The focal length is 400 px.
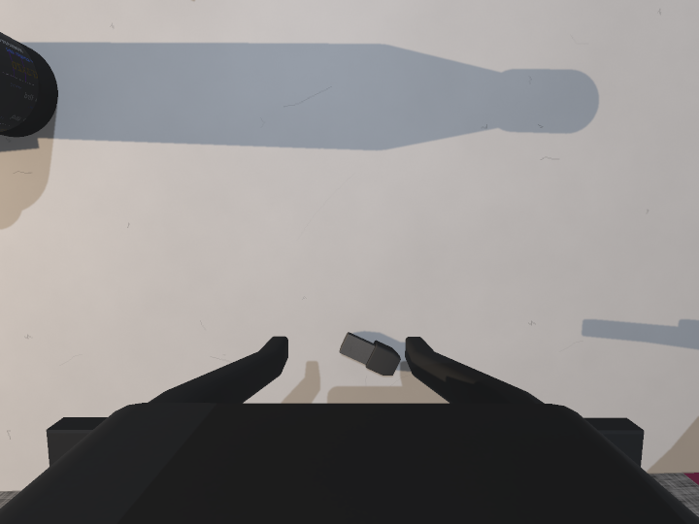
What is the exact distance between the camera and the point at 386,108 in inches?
9.28

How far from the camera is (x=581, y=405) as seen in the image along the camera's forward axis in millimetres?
257

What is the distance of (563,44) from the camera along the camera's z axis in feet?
0.762

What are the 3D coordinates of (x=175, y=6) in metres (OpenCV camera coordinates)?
(-0.099, -0.145, 0.229)

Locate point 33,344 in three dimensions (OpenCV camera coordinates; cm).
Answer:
(-19.6, 5.1, 25.1)

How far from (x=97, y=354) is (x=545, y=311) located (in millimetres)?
279

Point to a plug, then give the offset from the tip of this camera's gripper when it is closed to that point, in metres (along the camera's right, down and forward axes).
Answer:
(371, 354), offset (0.014, 0.021, 0.078)

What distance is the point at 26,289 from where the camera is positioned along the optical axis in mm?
247

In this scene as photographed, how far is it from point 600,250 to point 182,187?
255 millimetres

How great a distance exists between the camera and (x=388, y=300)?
248 millimetres

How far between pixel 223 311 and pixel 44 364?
0.118 m

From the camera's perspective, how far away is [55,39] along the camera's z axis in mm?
231

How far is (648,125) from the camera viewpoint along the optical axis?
0.237m

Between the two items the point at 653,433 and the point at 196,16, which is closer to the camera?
the point at 196,16

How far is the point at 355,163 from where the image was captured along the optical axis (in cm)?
23.9

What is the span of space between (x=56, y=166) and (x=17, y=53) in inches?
2.33

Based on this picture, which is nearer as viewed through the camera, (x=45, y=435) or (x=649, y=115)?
(x=649, y=115)

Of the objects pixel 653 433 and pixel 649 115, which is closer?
pixel 649 115
